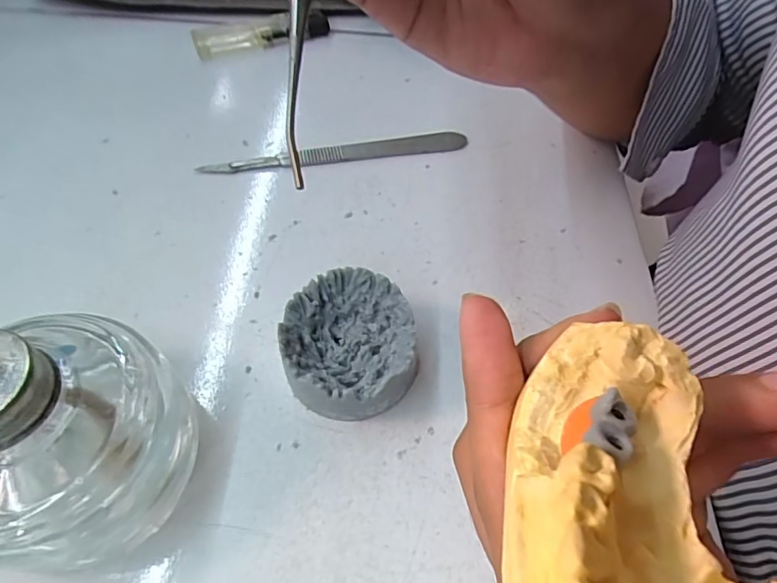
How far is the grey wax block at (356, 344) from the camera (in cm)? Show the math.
Endpoints: (347, 266), (347, 421)
Real span ≈ 5.9 cm
Apparent span = 421 − 266 = 155 px
Focal length ≈ 510 px
Distance = focal length × real span ÷ apparent span = 510 × 5.9 ÷ 155 = 19.4 cm
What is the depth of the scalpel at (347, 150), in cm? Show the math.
Endpoints: (199, 172), (467, 138)
Real span ≈ 14.3 cm
Apparent span = √((467 − 199)² + (172 − 138)²) = 270 px
Distance = focal length × real span ÷ apparent span = 510 × 14.3 ÷ 270 = 27.0 cm
